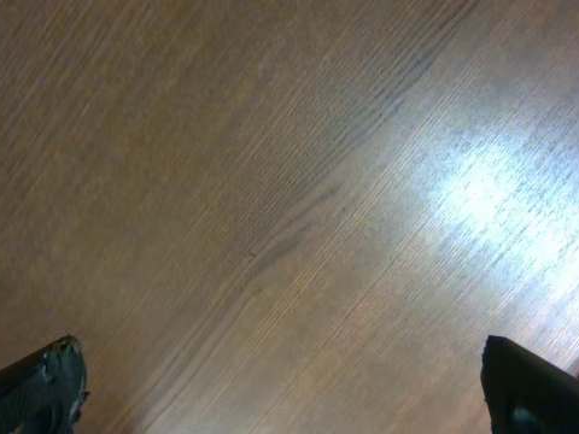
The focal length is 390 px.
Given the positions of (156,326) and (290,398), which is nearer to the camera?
(156,326)

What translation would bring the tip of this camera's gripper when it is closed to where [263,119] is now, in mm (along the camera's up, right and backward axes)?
(101, -14, -174)

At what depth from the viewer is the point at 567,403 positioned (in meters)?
0.070

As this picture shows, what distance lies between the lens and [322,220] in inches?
11.62

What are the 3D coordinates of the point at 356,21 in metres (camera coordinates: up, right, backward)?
(0.133, 0.045, -0.266)

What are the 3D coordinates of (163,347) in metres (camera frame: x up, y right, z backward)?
(-0.100, -0.096, -0.295)

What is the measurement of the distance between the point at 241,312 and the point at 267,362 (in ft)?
0.163

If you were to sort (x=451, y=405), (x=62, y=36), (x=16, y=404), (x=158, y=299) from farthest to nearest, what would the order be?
(x=451, y=405) → (x=158, y=299) → (x=62, y=36) → (x=16, y=404)

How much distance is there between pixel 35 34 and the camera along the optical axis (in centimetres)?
23.0

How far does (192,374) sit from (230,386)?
33mm

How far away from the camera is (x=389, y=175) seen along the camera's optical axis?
297mm

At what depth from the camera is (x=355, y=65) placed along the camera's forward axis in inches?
10.73

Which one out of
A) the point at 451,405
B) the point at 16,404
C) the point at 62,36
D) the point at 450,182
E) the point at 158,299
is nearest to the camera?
the point at 16,404

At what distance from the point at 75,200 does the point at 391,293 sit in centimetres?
24.7

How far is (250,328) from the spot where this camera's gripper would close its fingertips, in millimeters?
218

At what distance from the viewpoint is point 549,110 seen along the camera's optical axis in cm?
31.0

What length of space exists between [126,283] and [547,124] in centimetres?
34.4

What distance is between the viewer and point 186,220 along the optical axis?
275 mm

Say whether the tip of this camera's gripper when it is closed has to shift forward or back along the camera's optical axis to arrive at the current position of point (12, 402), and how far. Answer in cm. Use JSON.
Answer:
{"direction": "back", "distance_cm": 2.7}

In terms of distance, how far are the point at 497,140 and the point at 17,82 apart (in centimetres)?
33.9

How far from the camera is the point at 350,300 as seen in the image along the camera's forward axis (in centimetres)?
31.6

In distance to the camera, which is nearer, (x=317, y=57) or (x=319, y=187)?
(x=317, y=57)

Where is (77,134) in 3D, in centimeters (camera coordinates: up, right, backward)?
(5.4, -13.8, -24.8)

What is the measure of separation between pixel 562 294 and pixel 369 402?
0.197 meters

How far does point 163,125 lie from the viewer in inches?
10.11

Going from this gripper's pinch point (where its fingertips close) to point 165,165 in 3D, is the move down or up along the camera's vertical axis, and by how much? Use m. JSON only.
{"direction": "up", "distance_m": 0.069}

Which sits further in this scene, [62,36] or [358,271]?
[358,271]
